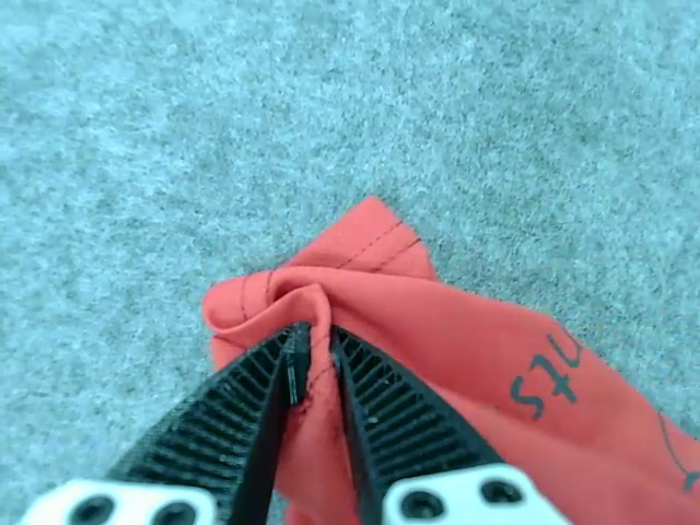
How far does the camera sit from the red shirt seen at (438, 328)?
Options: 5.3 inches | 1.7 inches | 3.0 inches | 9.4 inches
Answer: 5.3 inches
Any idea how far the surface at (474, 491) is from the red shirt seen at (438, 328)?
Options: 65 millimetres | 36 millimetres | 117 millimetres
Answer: 65 millimetres
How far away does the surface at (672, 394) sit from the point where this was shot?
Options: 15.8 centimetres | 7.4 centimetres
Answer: 15.8 centimetres
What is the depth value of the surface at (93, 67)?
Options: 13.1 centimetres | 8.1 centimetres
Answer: 13.1 centimetres
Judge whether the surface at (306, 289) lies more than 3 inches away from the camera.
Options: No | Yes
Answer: Yes
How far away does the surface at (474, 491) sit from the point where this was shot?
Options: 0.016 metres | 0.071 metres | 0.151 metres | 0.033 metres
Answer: 0.071 metres
